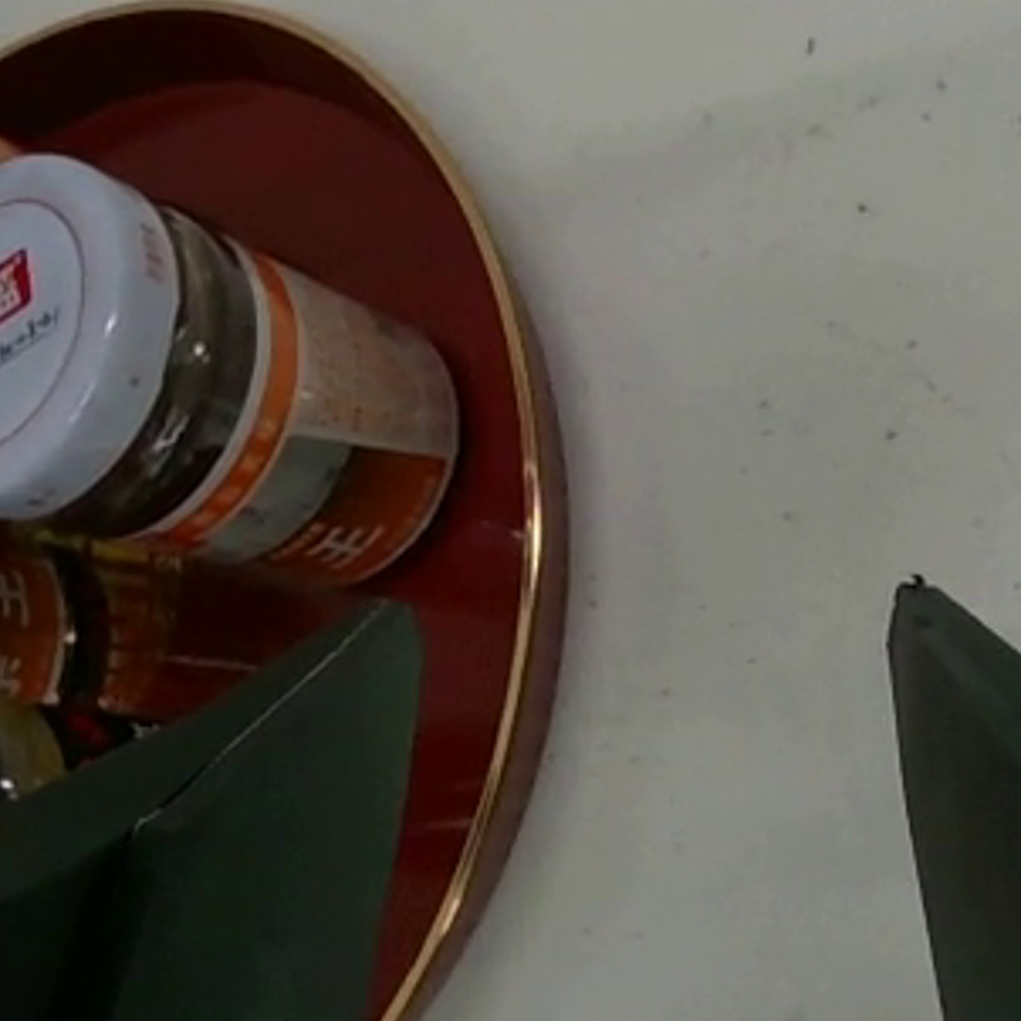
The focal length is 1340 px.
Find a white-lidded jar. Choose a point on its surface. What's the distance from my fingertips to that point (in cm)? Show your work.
Where the fingertips would meet: pixel (650, 624), depth ~ 14.9 cm
White-lidded jar: pixel (99, 370), depth ~ 20.6 cm
Ahead = object depth - fingertip depth = 20.6 - 14.9 = 5.7 cm
Right of the fingertips ~ -8.8 cm
Down from the fingertips ~ -3.2 cm
Straight-line distance = sqrt(ahead**2 + right**2 + down**2) = sqrt(5.7**2 + (-8.8)**2 + (-3.2)**2) = 11.0 cm
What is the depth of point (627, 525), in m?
0.272
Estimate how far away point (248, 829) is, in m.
0.095
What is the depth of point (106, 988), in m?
0.073
